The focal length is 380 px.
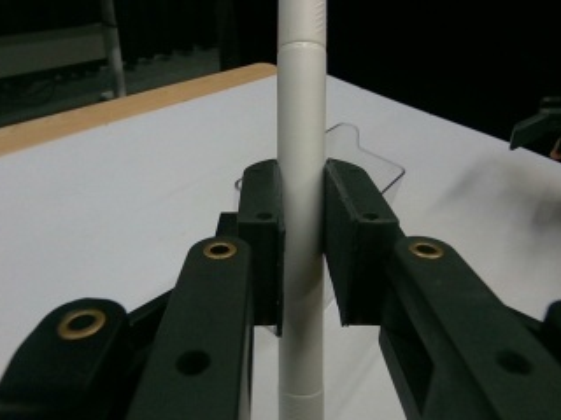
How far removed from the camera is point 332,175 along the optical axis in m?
0.105

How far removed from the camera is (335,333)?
0.272 metres

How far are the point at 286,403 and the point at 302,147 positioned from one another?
7.8 centimetres

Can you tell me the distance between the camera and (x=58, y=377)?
48mm

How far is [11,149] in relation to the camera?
43.3 centimetres

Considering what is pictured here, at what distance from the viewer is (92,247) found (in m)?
0.309

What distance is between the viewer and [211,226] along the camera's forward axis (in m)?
0.345

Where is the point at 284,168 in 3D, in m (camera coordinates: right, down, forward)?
(0.001, -0.012, 0.112)

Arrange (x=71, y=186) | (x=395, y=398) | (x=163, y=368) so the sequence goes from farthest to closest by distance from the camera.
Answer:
1. (x=71, y=186)
2. (x=395, y=398)
3. (x=163, y=368)

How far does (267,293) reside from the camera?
8.4 centimetres

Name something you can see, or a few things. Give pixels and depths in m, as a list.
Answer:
- pen (300, 132): 0.111 m

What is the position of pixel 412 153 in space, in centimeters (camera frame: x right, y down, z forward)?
(17.4, -7.5, 50.4)

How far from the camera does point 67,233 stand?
319 millimetres

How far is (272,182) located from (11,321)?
0.246 m

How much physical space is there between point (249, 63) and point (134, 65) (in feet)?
4.172

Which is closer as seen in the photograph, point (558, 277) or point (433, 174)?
point (558, 277)

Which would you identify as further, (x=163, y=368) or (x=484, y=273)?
(x=484, y=273)

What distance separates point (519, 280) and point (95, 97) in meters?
2.155
